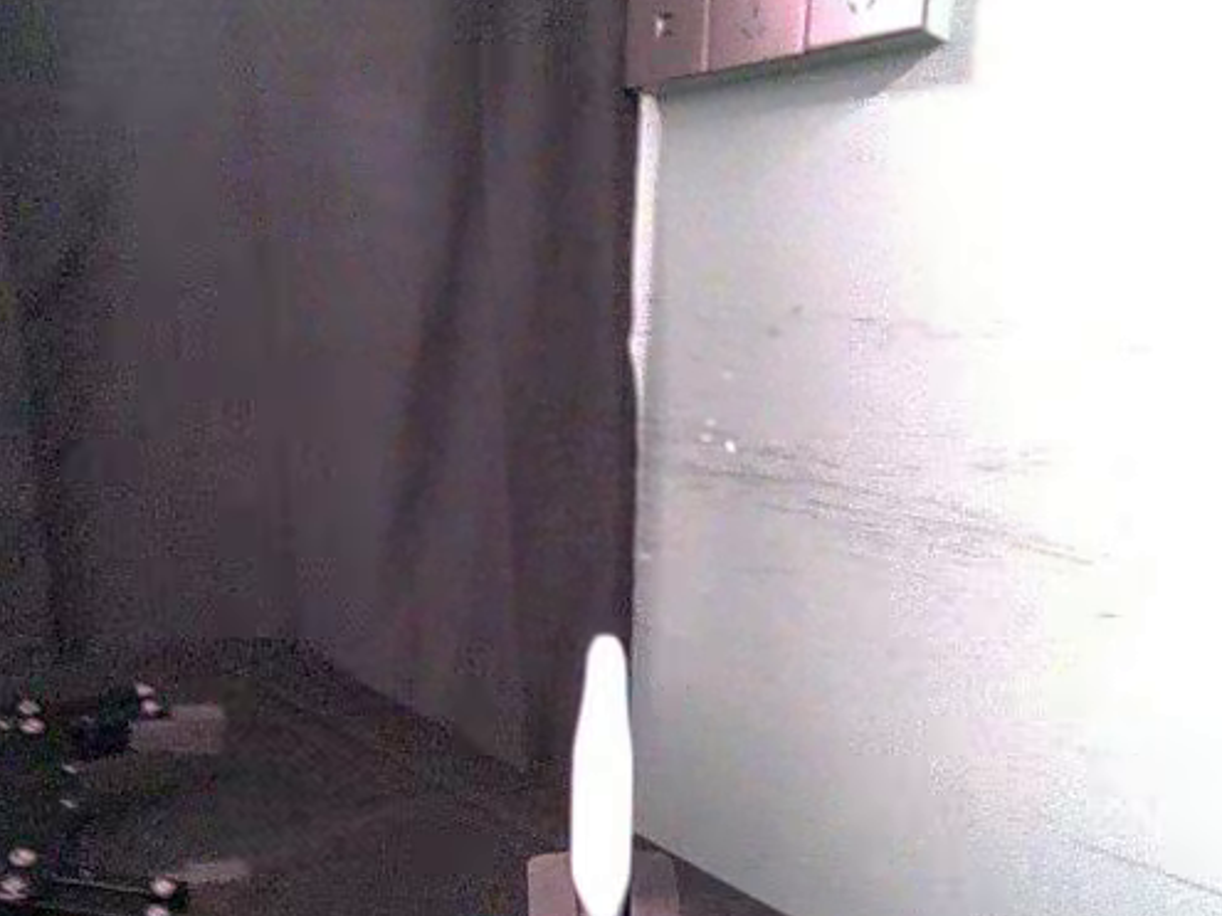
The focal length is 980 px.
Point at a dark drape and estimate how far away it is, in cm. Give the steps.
Location: (317, 161)
Endpoints: (28, 343), (623, 343)
Size in pixels = 623 - 28 = 595 px
Actual size: about 47.2 cm
Depth = focal length * actual size / size in pixels = 980 * 47.2 / 595 = 77.7 cm
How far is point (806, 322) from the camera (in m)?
0.765
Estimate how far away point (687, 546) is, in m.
0.877
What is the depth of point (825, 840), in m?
0.799
